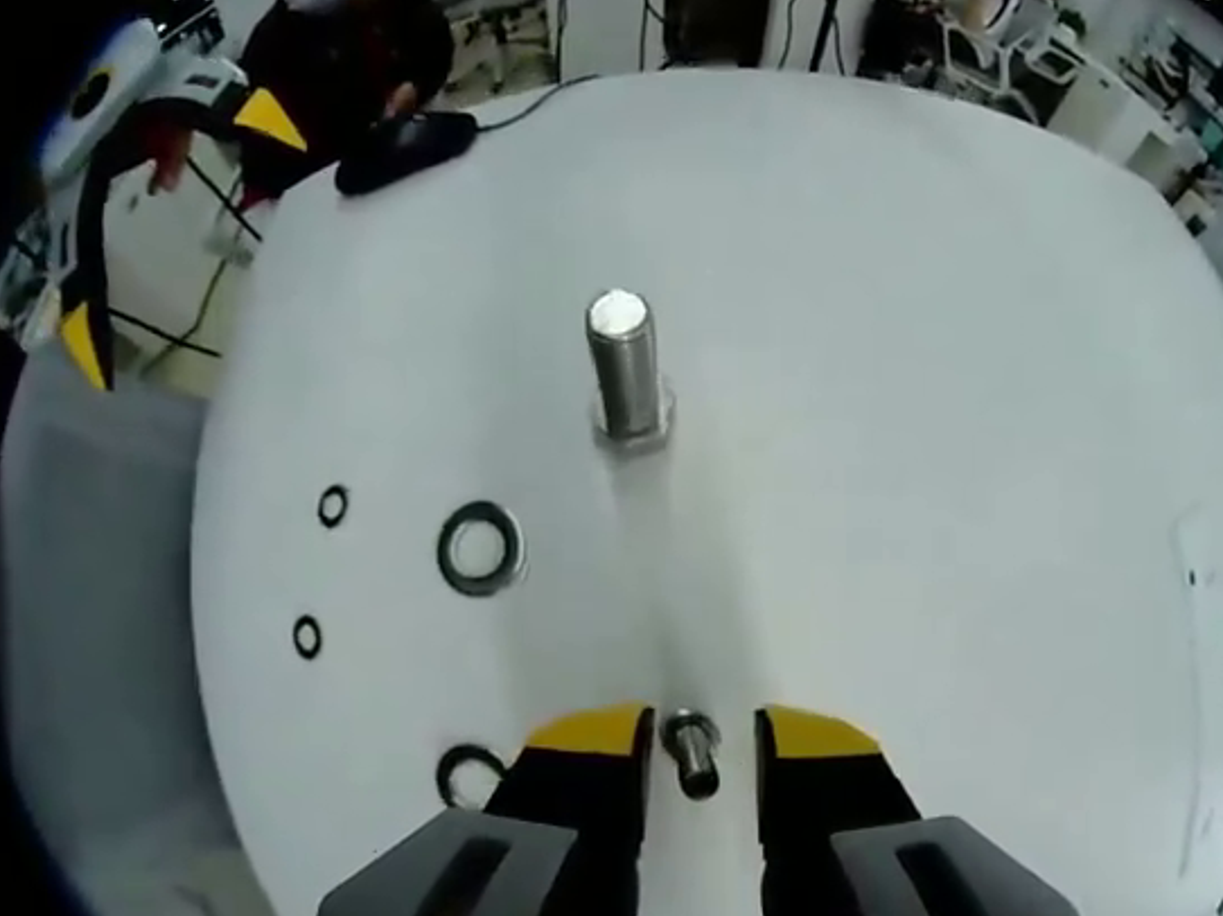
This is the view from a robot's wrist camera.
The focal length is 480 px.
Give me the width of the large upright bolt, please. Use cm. 1.9
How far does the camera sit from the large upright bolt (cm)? 12.6
